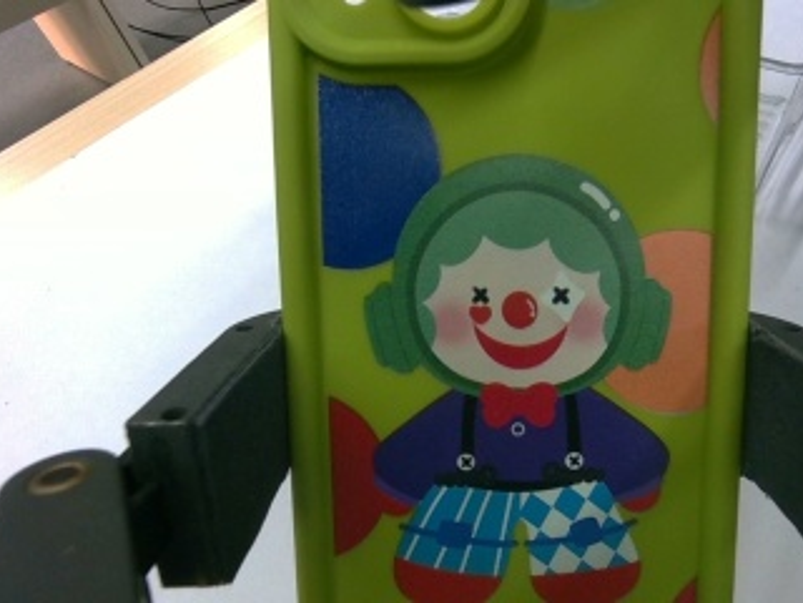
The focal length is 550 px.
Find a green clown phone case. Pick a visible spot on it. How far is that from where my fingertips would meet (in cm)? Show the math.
Where the fingertips would meet: pixel (510, 337), depth ≈ 11.4 cm
Green clown phone case: pixel (518, 134), depth ≈ 7.7 cm
Ahead = object depth - fingertip depth = 7.7 - 11.4 = -3.7 cm
Right of the fingertips ≈ -0.2 cm
Down from the fingertips ≈ -3.1 cm
Total distance = √(ahead² + right² + down²) = √((-3.7)² + (-0.2)² + (-3.1)²) = 4.8 cm
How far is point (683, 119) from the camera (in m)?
0.077
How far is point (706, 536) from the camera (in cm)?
8.6
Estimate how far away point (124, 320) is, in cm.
25.7
